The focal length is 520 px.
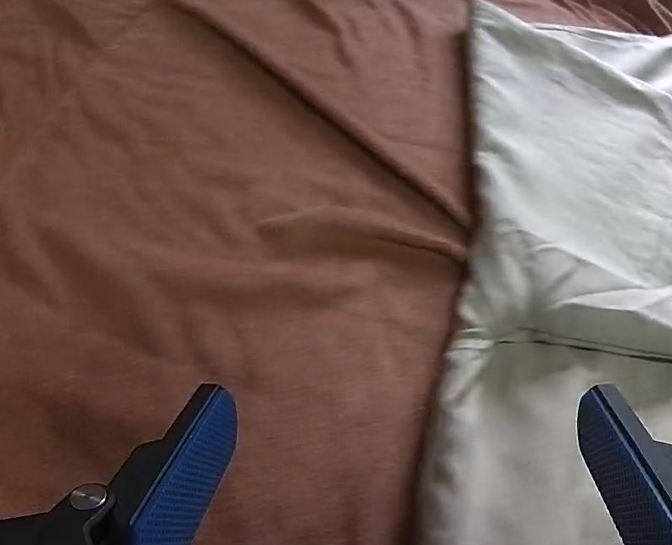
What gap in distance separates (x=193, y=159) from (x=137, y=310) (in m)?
0.09

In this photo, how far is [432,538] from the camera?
16.1cm

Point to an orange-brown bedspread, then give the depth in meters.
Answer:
[102, 136], 0.262 meters

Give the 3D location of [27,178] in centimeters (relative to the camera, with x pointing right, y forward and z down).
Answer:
(-16.2, 23.7, -4.6)

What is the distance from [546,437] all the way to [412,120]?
20.3 centimetres

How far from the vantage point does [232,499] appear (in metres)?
0.17

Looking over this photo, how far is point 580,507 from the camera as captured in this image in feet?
0.57

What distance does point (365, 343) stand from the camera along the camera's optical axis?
0.709 ft

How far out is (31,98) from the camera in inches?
10.63

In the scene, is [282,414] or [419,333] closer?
[282,414]

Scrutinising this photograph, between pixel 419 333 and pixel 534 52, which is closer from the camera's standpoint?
pixel 419 333

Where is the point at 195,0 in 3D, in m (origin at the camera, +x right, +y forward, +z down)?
(-0.112, 0.350, -0.203)

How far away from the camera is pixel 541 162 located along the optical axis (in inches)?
11.39

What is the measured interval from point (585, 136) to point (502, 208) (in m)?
0.12

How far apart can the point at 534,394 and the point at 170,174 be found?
200 mm

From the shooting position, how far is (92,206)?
0.763 feet

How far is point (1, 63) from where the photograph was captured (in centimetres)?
28.4

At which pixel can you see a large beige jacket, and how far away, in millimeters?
(636, 203), 287 millimeters

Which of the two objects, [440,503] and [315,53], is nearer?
[440,503]
